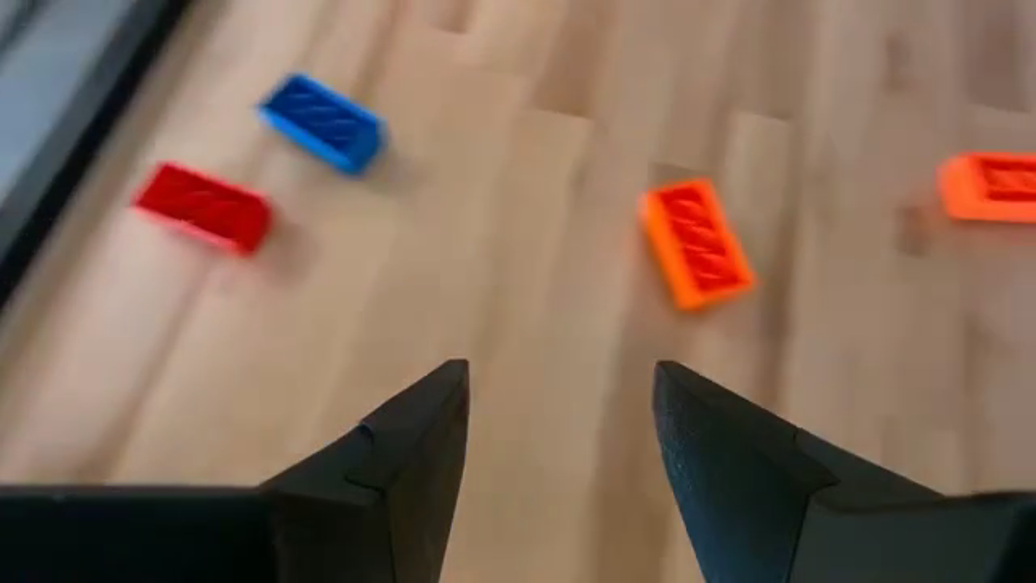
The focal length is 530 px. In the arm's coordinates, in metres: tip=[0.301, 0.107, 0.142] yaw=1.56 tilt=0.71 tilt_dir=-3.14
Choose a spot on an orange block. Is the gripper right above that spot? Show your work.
Orange block: pixel (696, 243)
Spot straight below the gripper: (546, 450)
Gap right in the picture ~ 0.078 m
Gap up in the picture ~ 0.101 m
Picture right, in the arm's axes = (cos(yaw), sin(yaw)) = (cos(1.56), sin(1.56)) = (0.011, 1.000)
Picture up, in the arm's axes = (-sin(yaw), cos(yaw)) = (-1.000, 0.011)
Move = gap right * picture right + gap up * picture up = 0.078 * (0.011, 1.000) + 0.101 * (-1.000, 0.011) = (-0.100, 0.079) m
New position = tip + move = (0.301, 0.107) + (-0.100, 0.079) = (0.201, 0.186) m
Distance to move = sqrt((-0.100)**2 + 0.079**2) = 0.127 m
Lined up (within 0.02 m)? 0.127 >= 0.02, so no
